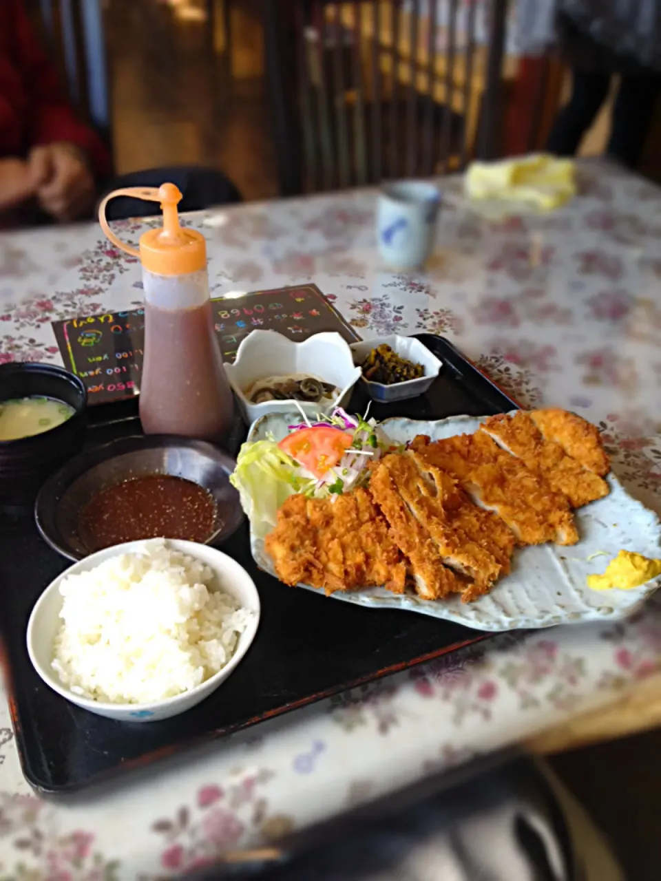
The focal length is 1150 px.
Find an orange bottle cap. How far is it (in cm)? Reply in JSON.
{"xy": [163, 239], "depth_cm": 71.1}
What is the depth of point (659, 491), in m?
0.777
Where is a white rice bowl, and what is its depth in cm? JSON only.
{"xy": [142, 625], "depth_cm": 62.8}
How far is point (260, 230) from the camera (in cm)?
110.6
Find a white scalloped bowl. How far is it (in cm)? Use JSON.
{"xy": [291, 361], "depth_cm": 85.2}
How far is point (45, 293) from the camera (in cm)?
96.7
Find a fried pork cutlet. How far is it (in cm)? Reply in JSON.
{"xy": [502, 486], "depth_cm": 73.2}
